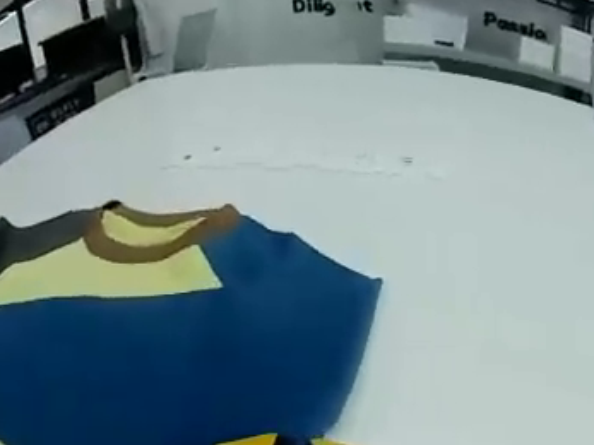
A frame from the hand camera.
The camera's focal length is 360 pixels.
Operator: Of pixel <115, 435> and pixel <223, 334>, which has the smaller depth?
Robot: pixel <115, 435>
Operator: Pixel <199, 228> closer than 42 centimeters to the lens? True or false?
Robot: true
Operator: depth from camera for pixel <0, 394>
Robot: 11.9 centimeters
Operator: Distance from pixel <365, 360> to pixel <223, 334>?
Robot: 6.2 centimeters
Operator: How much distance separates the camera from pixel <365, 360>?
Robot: 13.9 centimeters
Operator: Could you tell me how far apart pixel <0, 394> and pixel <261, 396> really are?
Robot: 13.6 centimeters
